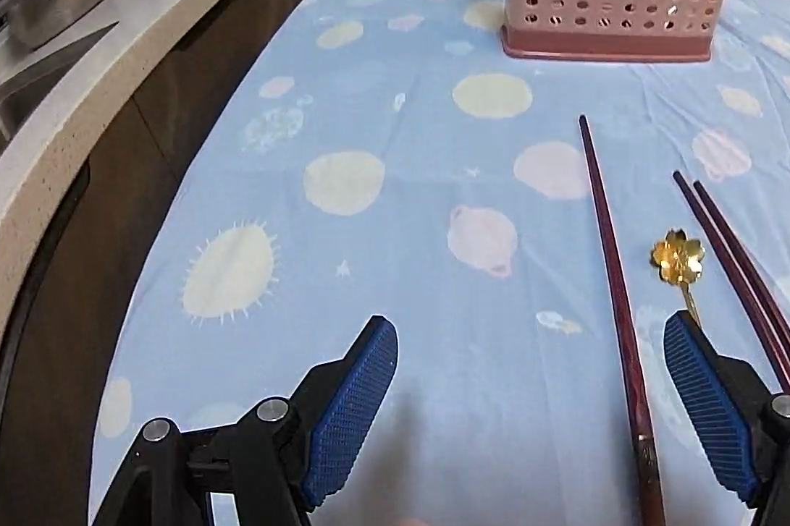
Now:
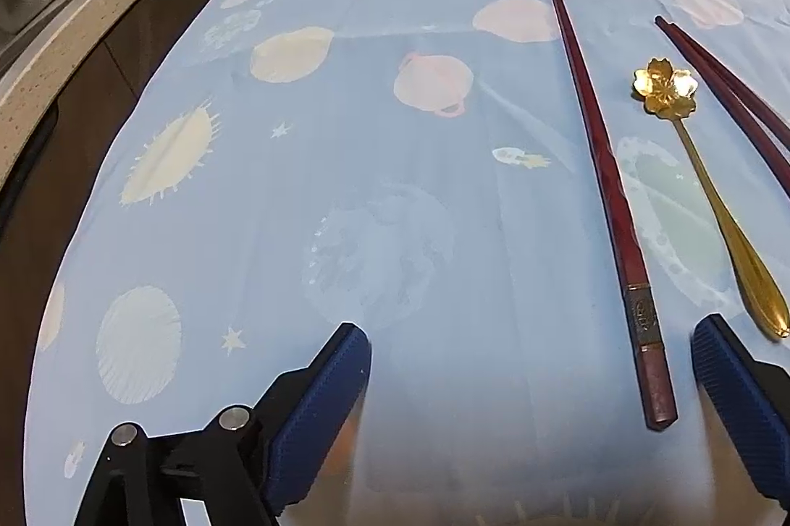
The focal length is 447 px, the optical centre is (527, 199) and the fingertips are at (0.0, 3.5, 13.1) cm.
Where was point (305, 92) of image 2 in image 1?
[362, 229]
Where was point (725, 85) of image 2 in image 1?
[728, 250]
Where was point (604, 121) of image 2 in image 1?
[626, 292]
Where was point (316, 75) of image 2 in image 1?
[371, 211]
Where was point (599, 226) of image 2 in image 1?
[618, 386]
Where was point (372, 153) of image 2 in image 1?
[433, 307]
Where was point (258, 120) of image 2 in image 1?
[319, 253]
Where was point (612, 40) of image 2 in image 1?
[635, 201]
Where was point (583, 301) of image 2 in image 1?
[605, 446]
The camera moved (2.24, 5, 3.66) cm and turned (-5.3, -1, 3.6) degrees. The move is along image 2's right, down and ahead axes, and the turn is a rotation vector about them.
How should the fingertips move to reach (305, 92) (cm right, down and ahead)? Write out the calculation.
Match in image 1: (362, 229)
Lens distortion: too large to triangulate
Depth by eye ≈ 18.3 cm
Right of the camera ≈ -10.2 cm
Down from the camera ≈ -4.9 cm
From the fingertips = (right, down, depth) - fingertips = (-10.2, -4.9, 18.3) - (0.0, 3.5, 13.1) = (-10.2, -8.4, 5.2) cm
Would closing now pinch that exact spot? no
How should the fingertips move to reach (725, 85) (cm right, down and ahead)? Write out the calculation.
Match in image 1: (728, 250)
Lens distortion: too large to triangulate
Depth by eye ≈ 17.9 cm
Right of the camera ≈ 8.8 cm
Down from the camera ≈ -5.0 cm
From the fingertips = (right, down, depth) - fingertips = (8.8, -5.0, 17.9) - (0.0, 3.5, 13.1) = (8.8, -8.5, 4.8) cm
Would closing now pinch that exact spot? no
